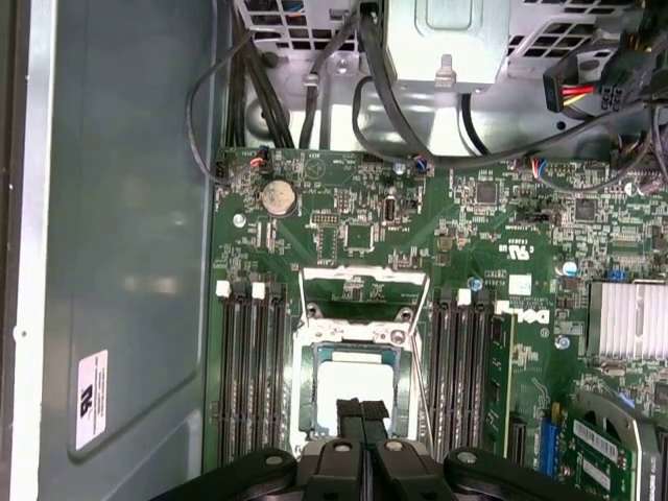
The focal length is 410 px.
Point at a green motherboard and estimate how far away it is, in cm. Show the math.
Position in the image: (506, 253)
Opposite edges: (210, 306), (588, 333)
Apparent size = √((588 − 210)² + (333 − 306)²) = 379 px
Real size ≈ 22.6 cm
Depth = focal length × real size ÷ apparent size = 410 × 22.6 ÷ 379 = 24.4 cm
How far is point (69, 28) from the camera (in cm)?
12.1
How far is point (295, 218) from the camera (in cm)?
24.8
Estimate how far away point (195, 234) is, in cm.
23.2
